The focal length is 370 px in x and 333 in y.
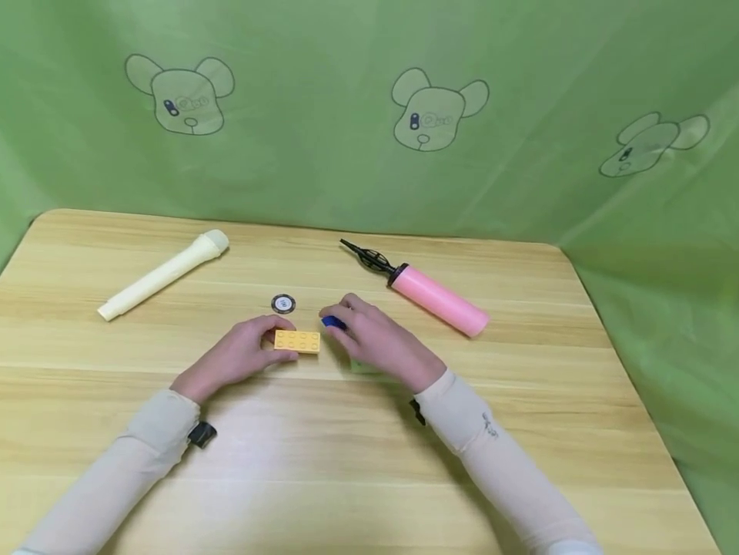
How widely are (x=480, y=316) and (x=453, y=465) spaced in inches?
9.34

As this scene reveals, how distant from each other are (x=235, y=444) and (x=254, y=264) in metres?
0.31

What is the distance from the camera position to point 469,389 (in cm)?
43.9

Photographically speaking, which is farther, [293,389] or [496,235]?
[496,235]

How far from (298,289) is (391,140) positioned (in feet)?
0.96

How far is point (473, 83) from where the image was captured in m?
0.48

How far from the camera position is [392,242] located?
0.71m

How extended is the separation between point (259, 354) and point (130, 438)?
16.8cm

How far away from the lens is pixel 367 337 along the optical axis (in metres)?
0.45

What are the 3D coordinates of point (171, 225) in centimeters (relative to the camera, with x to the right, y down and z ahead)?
(-35.5, -10.4, 62.0)

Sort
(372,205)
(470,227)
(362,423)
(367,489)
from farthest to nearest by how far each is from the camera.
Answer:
(470,227)
(372,205)
(362,423)
(367,489)

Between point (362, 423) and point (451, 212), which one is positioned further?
point (451, 212)

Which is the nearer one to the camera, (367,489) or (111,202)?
(367,489)

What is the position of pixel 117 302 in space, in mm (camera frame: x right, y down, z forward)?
(-369, 42, 494)

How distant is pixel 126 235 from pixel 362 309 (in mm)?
443

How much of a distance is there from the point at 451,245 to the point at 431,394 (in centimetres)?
39.5

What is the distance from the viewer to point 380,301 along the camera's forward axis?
2.101 ft

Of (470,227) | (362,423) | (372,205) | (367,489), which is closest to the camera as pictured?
(367,489)

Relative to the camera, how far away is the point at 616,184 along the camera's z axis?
67.6 centimetres

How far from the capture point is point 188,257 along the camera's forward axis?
56.0cm

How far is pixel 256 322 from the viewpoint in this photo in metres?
0.47

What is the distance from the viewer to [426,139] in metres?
0.54

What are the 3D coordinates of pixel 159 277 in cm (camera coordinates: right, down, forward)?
(-32.6, 0.0, 53.5)
